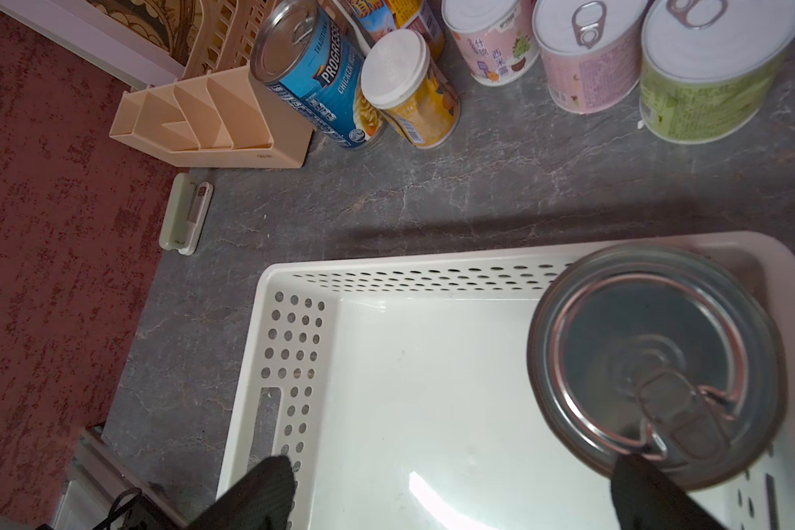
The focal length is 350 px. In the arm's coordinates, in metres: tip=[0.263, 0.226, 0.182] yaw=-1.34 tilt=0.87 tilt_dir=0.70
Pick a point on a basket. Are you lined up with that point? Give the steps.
Basket: pixel (387, 403)
Where the gripper would land if lowered vertically: (565, 426)
Gap right in the picture ≈ -0.148 m
Gap up in the picture ≈ 0.011 m
Picture right, in the arm's axes = (cos(yaw), sin(yaw)) = (cos(-1.34), sin(-1.34)) = (0.229, -0.973)
Picture up, in the arm's axes = (-sin(yaw), cos(yaw)) = (0.973, 0.229)
Move = gap right * picture right + gap up * picture up = -0.148 * (0.229, -0.973) + 0.011 * (0.973, 0.229) = (-0.023, 0.147) m
New position = tip + move = (0.263, 0.226) + (-0.023, 0.147) = (0.240, 0.373) m
Distance to move = sqrt((-0.023)^2 + 0.147^2) = 0.149 m
Lined up (within 0.02 m)? 0.149 >= 0.02, so no
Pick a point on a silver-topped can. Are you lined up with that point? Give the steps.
Silver-topped can: pixel (653, 362)
Where the gripper would land if lowered vertically: (565, 426)
Gap right in the picture ≈ 0.055 m
Gap up in the picture ≈ 0.032 m
Picture right, in the arm's axes = (cos(yaw), sin(yaw)) = (cos(-1.34), sin(-1.34)) = (0.229, -0.973)
Picture up, in the arm's axes = (-sin(yaw), cos(yaw)) = (0.973, 0.229)
Move = gap right * picture right + gap up * picture up = 0.055 * (0.229, -0.973) + 0.032 * (0.973, 0.229) = (0.044, -0.046) m
New position = tip + move = (0.263, 0.226) + (0.044, -0.046) = (0.307, 0.180) m
Distance to move = sqrt(0.044^2 + (-0.046)^2) = 0.064 m
Lined up (within 0.02 m)? 0.064 >= 0.02, so no
